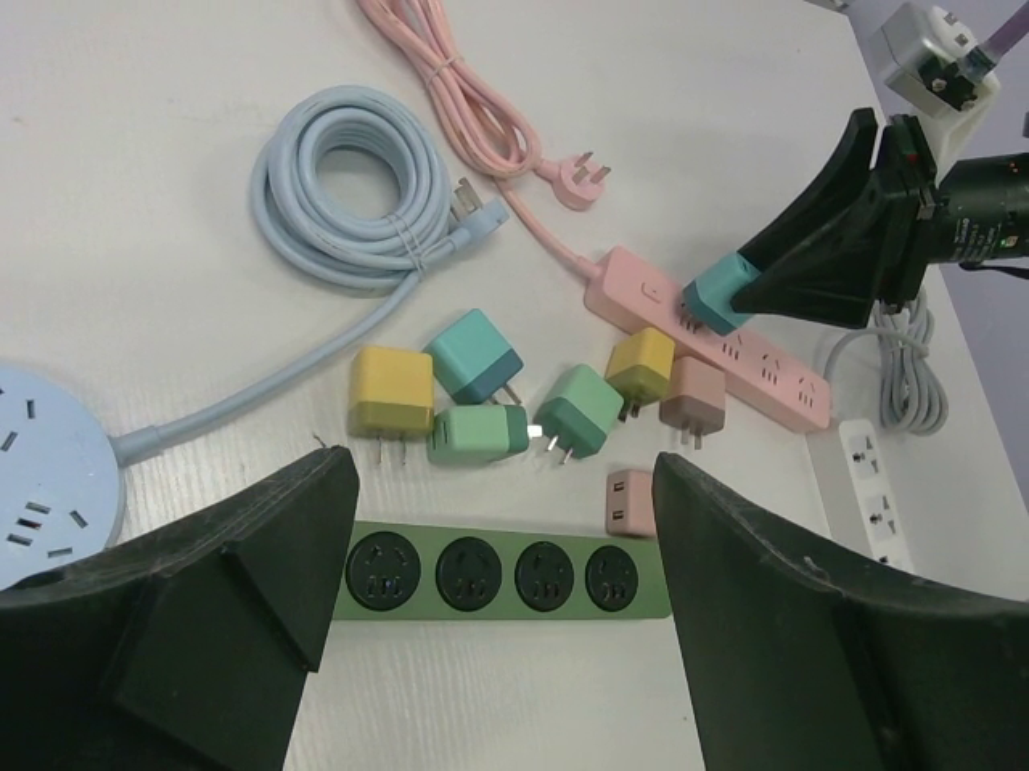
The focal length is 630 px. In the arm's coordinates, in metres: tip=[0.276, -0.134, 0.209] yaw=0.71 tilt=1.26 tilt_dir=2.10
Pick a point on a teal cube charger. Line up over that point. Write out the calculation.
Teal cube charger: pixel (576, 416)
Where the gripper would land: (320, 531)
Offset right in the image ≈ 0.138 m
Offset up in the image ≈ 0.074 m
Image right, in the arm's axes = (cos(yaw), sin(yaw)) = (cos(0.71), sin(0.71)) = (0.758, 0.652)
Image up, in the arm's axes = (-sin(yaw), cos(yaw)) = (-0.652, 0.758)
Move = offset right × image right + offset up × image up = 0.138 × (0.758, 0.652) + 0.074 × (-0.652, 0.758) = (0.056, 0.146) m
New position = tip + move = (0.276, -0.134) + (0.056, 0.146) = (0.332, 0.012) m
Distance to move = √(0.056² + 0.146²) = 0.156 m
Lined up before the move (within 0.02 m)? 0.156 ≥ 0.02, so no
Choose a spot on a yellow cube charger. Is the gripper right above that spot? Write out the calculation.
Yellow cube charger: pixel (391, 378)
Where the gripper would land: (320, 531)
Offset right in the image ≈ 0.023 m
Offset up in the image ≈ 0.077 m
Image right, in the arm's axes = (cos(yaw), sin(yaw)) = (cos(0.71), sin(0.71)) = (0.758, 0.652)
Image up, in the arm's axes = (-sin(yaw), cos(yaw)) = (-0.652, 0.758)
Move = offset right × image right + offset up × image up = 0.023 × (0.758, 0.652) + 0.077 × (-0.652, 0.758) = (-0.033, 0.073) m
New position = tip + move = (0.276, -0.134) + (-0.033, 0.073) = (0.243, -0.061) m
Distance to move = √((-0.033)² + 0.073²) = 0.080 m
Lined up (within 0.02 m)? 0.080 ≥ 0.02, so no
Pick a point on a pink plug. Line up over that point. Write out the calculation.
Pink plug: pixel (576, 177)
Where the gripper would land: (320, 531)
Offset right in the image ≈ 0.145 m
Offset up in the image ≈ 0.253 m
Image right, in the arm's axes = (cos(yaw), sin(yaw)) = (cos(0.71), sin(0.71)) = (0.758, 0.652)
Image up, in the arm's axes = (-sin(yaw), cos(yaw)) = (-0.652, 0.758)
Move = offset right × image right + offset up × image up = 0.145 × (0.758, 0.652) + 0.253 × (-0.652, 0.758) = (-0.055, 0.286) m
New position = tip + move = (0.276, -0.134) + (-0.055, 0.286) = (0.221, 0.152) m
Distance to move = √((-0.055)² + 0.286²) = 0.291 m
Lined up before the move (within 0.02 m)? 0.291 ≥ 0.02, so no
